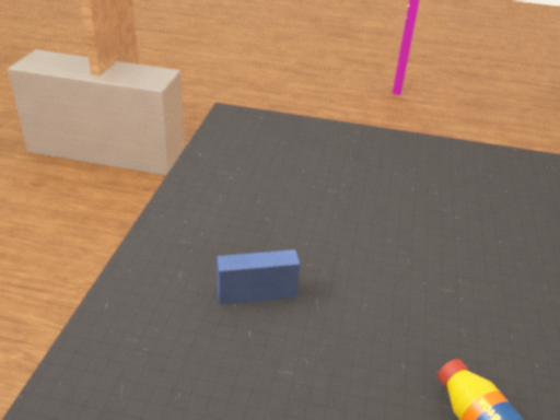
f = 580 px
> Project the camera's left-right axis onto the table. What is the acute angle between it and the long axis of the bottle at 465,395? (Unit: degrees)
65
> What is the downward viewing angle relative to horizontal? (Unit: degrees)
37
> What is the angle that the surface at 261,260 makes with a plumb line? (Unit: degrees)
89
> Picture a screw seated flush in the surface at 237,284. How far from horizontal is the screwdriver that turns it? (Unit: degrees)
0
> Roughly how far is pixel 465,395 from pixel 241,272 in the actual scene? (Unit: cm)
27.2
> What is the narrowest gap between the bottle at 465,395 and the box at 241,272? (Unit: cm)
19.1
